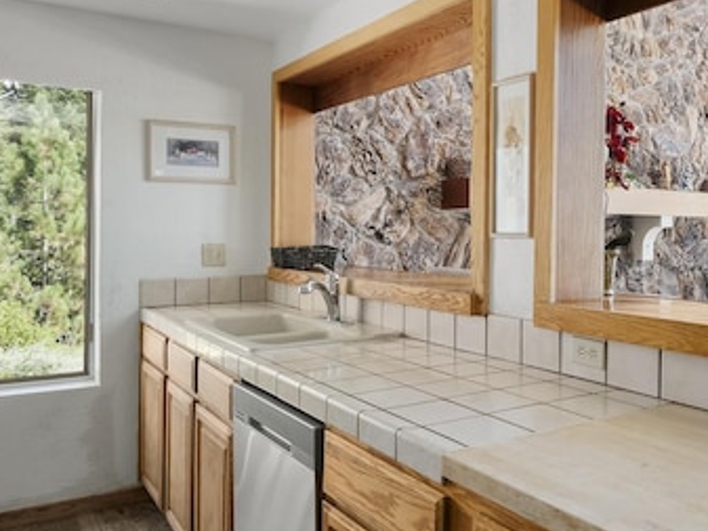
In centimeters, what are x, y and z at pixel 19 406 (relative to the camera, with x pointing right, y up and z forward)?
(-134, -57, 302)

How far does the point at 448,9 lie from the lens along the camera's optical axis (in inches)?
83.4

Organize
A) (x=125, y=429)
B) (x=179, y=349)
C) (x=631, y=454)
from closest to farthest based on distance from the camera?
(x=631, y=454)
(x=179, y=349)
(x=125, y=429)

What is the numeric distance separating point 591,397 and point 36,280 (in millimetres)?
2499

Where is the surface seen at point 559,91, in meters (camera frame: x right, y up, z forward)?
(0.53, 0.44, 1.69)

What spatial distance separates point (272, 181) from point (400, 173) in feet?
2.81

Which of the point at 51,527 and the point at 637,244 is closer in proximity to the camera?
the point at 637,244

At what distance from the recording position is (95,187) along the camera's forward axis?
10.3ft

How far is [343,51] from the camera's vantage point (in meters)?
2.69

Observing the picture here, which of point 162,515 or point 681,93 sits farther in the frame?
point 681,93

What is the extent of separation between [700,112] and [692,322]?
4.36 metres

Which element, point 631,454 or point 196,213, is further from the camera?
point 196,213

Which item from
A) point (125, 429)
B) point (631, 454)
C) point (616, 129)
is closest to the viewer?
point (631, 454)

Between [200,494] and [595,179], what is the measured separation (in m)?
1.60

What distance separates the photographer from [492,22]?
1918 mm

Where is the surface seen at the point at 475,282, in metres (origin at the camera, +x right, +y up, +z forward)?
(0.36, -0.05, 1.99)

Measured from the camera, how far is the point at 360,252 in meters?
3.96

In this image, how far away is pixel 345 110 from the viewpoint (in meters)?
4.00

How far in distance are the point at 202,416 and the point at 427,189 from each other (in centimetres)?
207

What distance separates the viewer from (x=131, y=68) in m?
3.15

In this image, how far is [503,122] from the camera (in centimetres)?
189

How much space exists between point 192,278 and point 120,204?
1.47 ft

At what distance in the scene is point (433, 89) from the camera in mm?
3947
